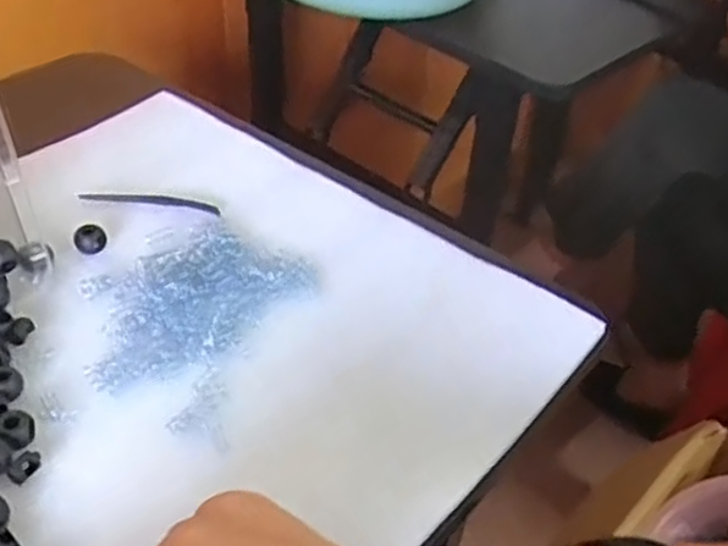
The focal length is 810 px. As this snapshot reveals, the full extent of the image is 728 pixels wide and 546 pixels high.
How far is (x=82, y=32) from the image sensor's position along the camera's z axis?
3.202ft

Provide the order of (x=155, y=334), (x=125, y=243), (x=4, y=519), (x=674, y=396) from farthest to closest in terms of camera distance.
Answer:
(x=674, y=396) → (x=125, y=243) → (x=155, y=334) → (x=4, y=519)

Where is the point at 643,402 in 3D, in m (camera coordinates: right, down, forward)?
(0.517, 0.240, 1.471)

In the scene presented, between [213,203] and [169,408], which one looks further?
[213,203]

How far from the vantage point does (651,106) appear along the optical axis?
1260 mm

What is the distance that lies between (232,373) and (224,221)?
0.404ft

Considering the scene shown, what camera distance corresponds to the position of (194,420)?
38.4 cm

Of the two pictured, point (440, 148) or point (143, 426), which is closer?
point (143, 426)

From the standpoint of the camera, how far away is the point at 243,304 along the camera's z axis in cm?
44.5

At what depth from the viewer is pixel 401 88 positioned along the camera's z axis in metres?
1.365

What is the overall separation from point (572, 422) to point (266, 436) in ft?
3.251

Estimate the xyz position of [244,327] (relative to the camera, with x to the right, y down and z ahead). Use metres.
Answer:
(-0.064, 0.030, 0.435)

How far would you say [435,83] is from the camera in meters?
1.291

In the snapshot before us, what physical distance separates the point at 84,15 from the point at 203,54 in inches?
6.13

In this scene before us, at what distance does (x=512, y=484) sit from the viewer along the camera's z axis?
1.087 meters

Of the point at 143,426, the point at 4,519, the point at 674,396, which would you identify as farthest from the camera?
the point at 674,396

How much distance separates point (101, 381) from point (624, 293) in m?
1.179

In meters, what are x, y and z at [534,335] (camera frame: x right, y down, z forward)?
(0.092, 0.034, 0.432)

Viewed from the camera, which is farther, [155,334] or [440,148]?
[440,148]

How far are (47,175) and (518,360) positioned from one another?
1.067ft

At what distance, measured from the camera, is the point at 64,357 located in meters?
0.408

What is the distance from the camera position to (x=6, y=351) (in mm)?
403

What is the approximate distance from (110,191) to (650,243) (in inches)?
37.84
